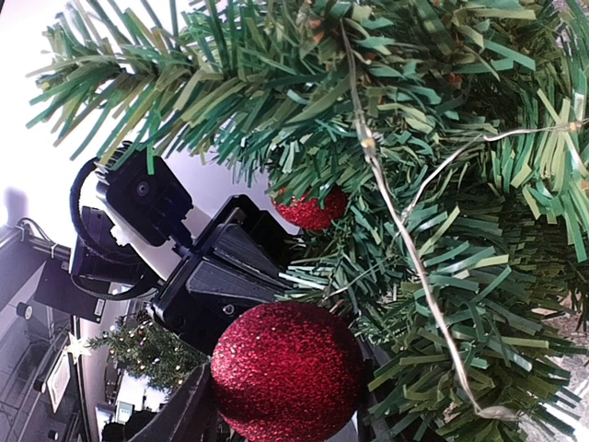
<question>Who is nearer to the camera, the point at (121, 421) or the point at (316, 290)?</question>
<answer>the point at (316, 290)</answer>
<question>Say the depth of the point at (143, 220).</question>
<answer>0.148 metres</answer>
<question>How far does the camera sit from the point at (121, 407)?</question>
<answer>2.663 metres</answer>
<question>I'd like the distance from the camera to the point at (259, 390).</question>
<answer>0.072 metres</answer>
